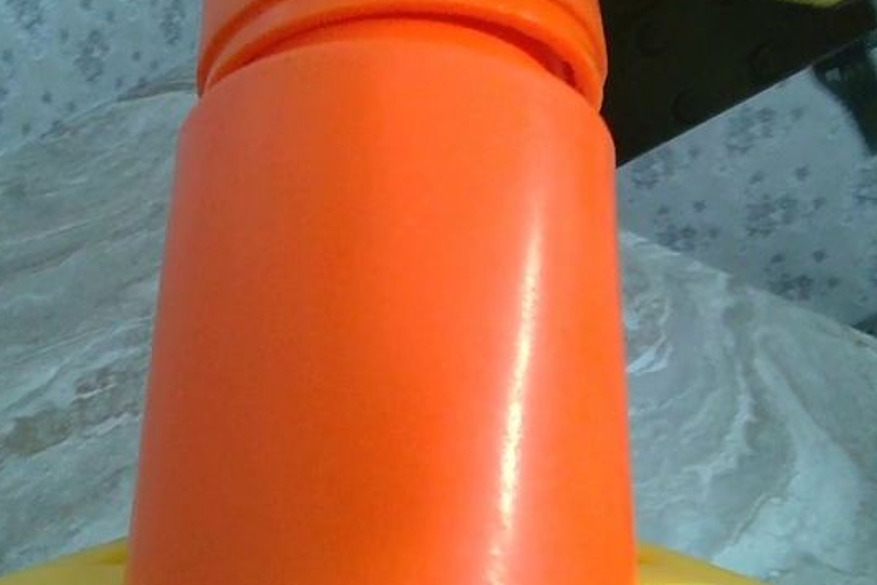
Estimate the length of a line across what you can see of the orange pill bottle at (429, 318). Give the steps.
True size ≈ 4.7 cm
Endpoints: (157, 318), (621, 318)
Size in pixels = 621 - 157 = 464 px
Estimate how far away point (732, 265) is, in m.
0.648
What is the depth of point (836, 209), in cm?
57.6
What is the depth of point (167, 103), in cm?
61.7
